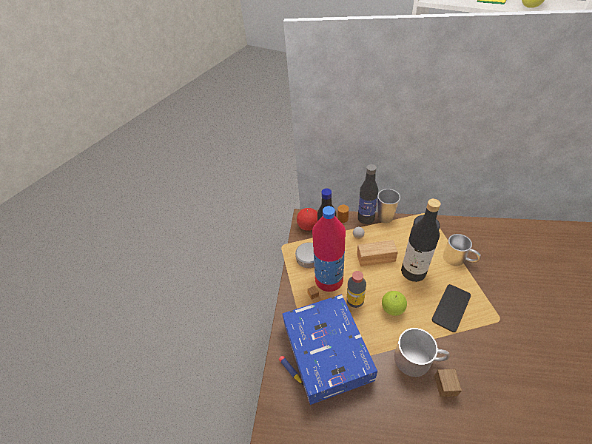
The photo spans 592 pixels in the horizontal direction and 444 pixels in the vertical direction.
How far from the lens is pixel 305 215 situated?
121.7 cm

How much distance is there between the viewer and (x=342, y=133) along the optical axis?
4.199 feet

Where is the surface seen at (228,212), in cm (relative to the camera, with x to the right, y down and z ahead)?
(-44.2, -6.0, 235.0)

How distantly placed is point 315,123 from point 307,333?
2.351ft

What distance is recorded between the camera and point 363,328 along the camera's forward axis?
3.303ft

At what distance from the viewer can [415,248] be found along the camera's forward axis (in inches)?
39.02

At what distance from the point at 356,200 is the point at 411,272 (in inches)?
20.20

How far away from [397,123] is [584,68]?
52.4 centimetres

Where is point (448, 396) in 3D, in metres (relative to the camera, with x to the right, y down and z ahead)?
(0.370, 0.423, 0.874)

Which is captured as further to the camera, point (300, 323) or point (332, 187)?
point (332, 187)

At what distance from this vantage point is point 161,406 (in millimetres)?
1576

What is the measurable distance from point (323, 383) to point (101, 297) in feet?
5.27

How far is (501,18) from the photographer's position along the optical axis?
952 millimetres

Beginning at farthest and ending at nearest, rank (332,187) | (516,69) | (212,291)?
(212,291)
(332,187)
(516,69)

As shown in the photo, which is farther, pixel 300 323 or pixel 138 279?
pixel 138 279

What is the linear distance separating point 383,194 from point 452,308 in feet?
1.40

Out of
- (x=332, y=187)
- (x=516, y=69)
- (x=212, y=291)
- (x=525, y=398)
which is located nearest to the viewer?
(x=525, y=398)

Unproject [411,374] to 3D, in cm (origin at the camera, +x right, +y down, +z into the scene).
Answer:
(28.9, 38.2, 90.3)

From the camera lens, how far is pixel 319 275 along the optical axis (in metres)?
1.05

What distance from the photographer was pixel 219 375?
1.65 metres

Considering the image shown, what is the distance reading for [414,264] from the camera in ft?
3.40

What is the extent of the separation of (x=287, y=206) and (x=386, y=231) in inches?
46.53
